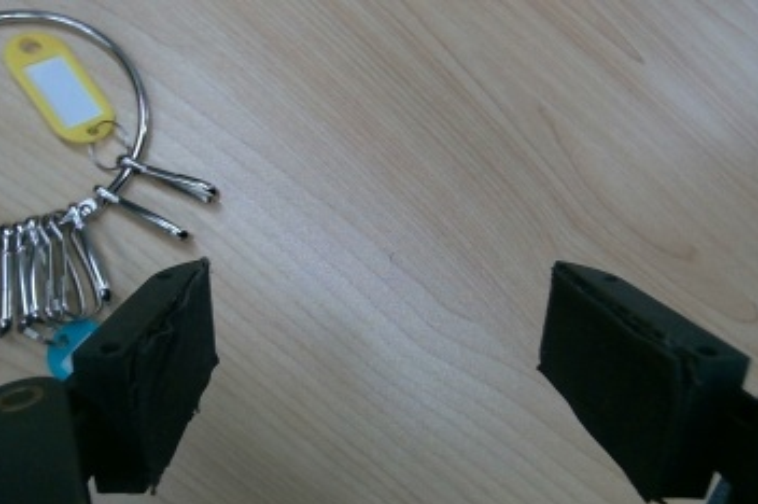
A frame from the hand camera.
The physical width of the yellow tag at (48, 72) comes out to 2.1 cm.
End to end, the yellow tag at (48, 72) spans about 4.9 cm.
